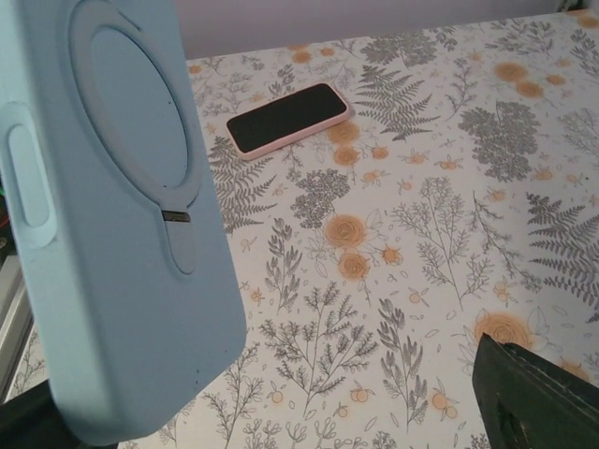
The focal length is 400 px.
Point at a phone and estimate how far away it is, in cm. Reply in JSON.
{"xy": [299, 114], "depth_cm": 50.9}
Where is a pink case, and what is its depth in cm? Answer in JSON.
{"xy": [338, 119], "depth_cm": 50.1}
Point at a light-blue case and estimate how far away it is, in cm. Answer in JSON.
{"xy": [128, 271], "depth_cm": 8.7}
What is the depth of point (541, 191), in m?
0.411
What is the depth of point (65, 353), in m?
0.071
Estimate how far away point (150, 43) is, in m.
0.118
